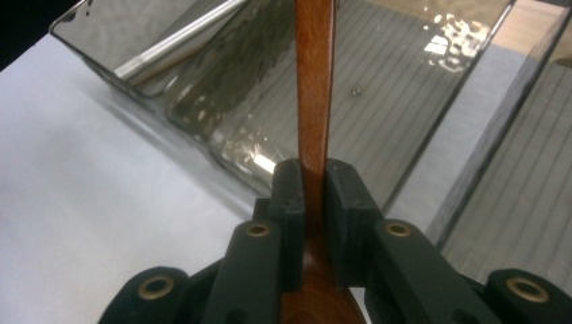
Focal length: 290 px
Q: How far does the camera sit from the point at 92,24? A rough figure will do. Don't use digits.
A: Twenty-eight centimetres
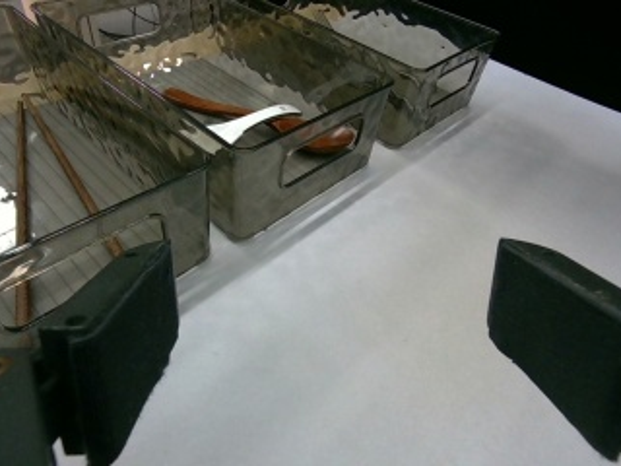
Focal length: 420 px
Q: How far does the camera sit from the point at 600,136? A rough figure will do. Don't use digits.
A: Forty-six centimetres
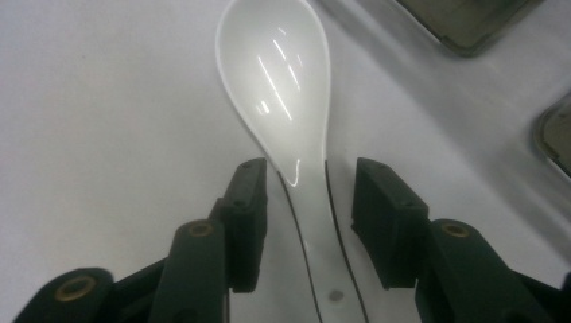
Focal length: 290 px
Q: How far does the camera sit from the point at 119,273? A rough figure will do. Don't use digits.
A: Thirteen centimetres
